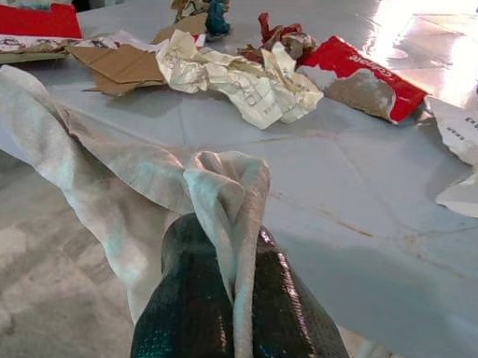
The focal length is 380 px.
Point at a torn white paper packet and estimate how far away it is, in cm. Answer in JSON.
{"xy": [272, 93], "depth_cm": 26.7}
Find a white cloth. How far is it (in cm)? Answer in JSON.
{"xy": [127, 189], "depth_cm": 12.5}
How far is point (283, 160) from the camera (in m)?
0.261
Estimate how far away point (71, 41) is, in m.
0.411
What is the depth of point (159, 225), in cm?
12.3
